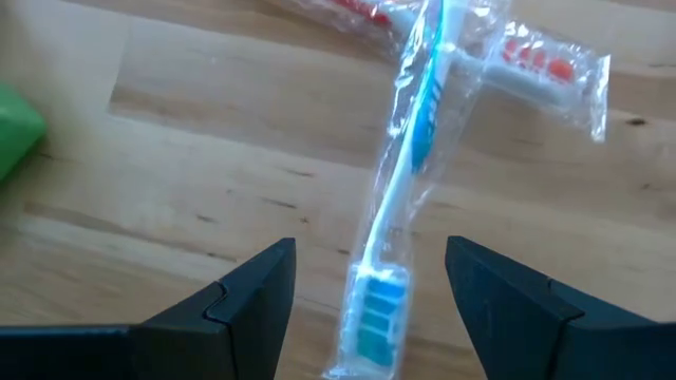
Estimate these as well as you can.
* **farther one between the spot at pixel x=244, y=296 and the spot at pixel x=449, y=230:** the spot at pixel x=449, y=230
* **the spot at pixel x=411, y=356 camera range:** 12.7 centimetres
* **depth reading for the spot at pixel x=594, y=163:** 13.1 centimetres
